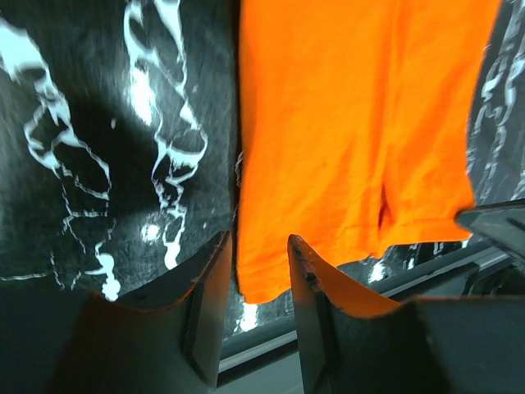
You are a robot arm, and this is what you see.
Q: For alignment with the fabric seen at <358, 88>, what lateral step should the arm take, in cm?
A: right by 5.9 centimeters
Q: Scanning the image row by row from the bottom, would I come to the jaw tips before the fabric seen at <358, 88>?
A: yes
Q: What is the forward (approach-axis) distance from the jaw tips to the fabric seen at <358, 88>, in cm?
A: 9.7 centimeters
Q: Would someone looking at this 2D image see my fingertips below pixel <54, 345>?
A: no
